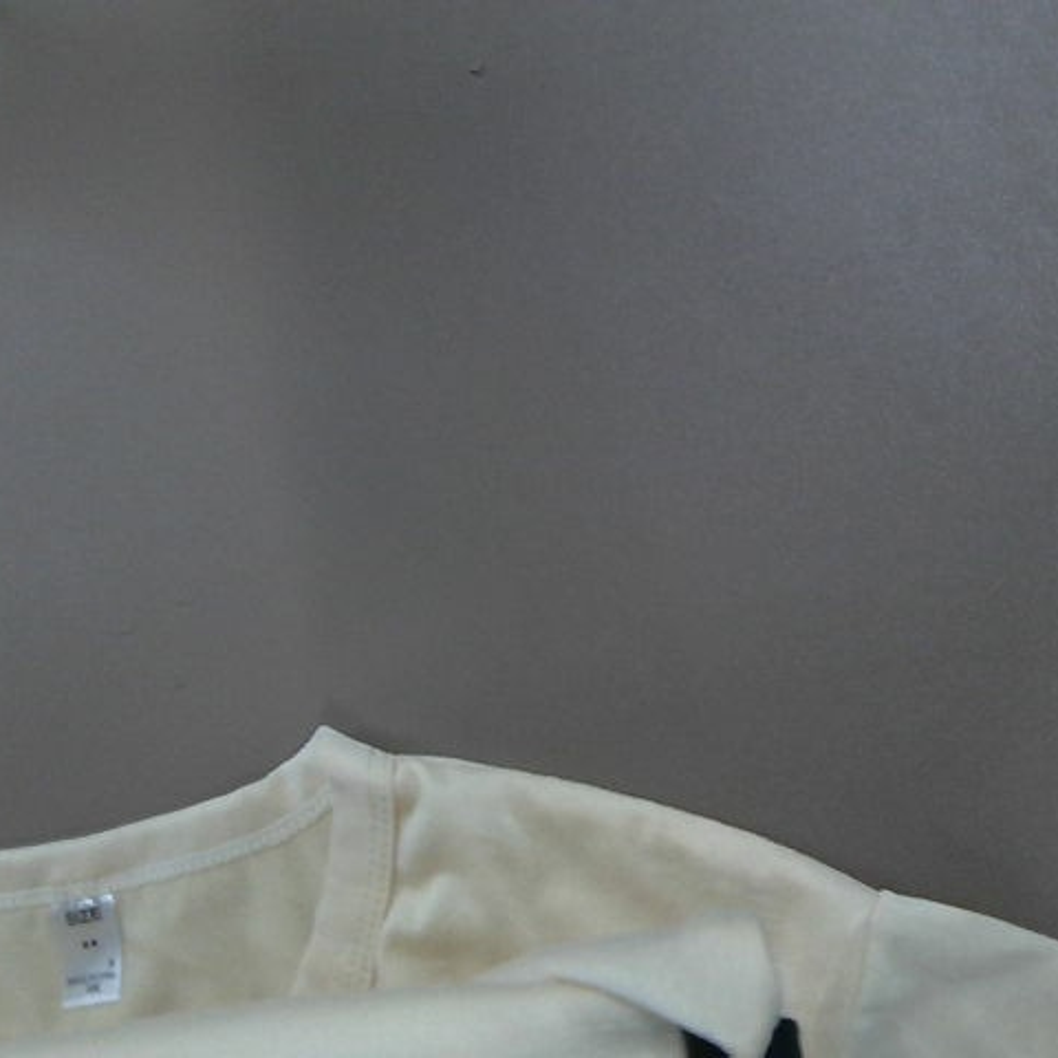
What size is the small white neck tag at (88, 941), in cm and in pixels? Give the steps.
Actual size ≈ 2.6 cm
Endpoints: (84, 898), (94, 1003)
Size in pixels = √((94 - 84)² + (1003 - 898)²) = 105 px
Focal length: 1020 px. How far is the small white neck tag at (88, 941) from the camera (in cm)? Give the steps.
Depth = focal length × actual size / size in pixels = 1020 × 2.6 / 105 = 25.3 cm
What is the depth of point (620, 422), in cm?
24.3
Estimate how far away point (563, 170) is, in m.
0.254
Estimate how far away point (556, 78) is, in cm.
25.7
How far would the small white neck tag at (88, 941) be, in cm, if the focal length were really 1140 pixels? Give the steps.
Depth = focal length × actual size / size in pixels = 1140 × 2.6 / 105 = 28.2 cm
